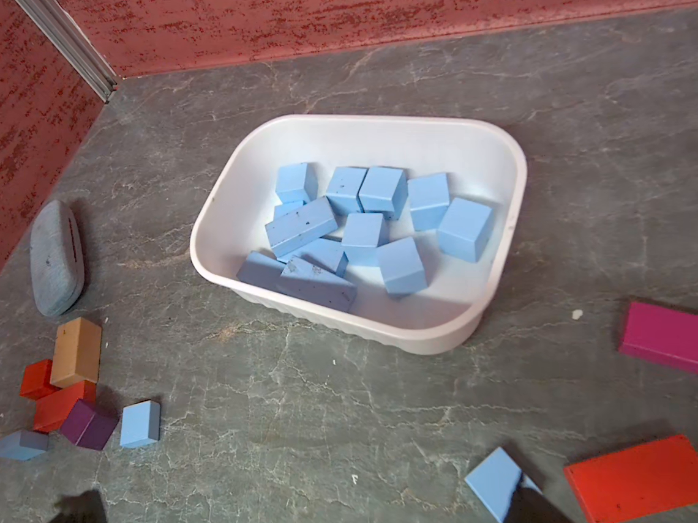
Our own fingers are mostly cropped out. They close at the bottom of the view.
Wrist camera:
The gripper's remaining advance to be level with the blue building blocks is 25 cm.
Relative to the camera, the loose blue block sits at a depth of 24 cm.
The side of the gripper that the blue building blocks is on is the right.
